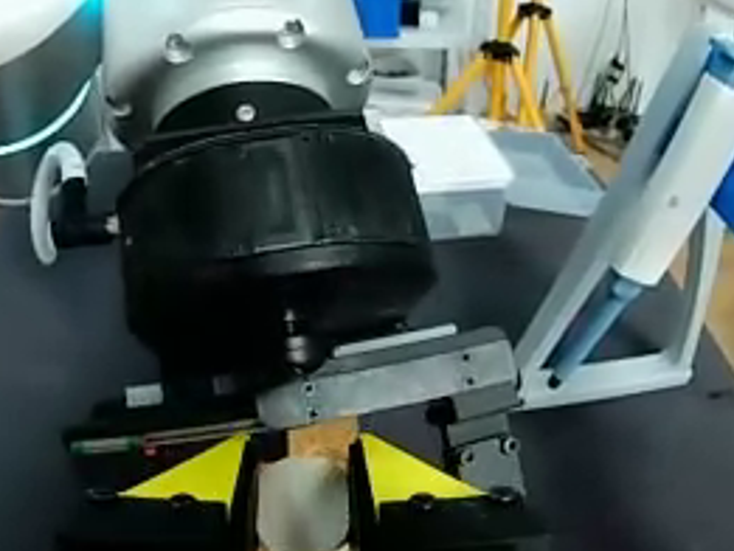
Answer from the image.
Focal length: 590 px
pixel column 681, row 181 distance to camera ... 9 inches
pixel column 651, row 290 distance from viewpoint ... 20 inches
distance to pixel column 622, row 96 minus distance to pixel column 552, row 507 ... 84 inches
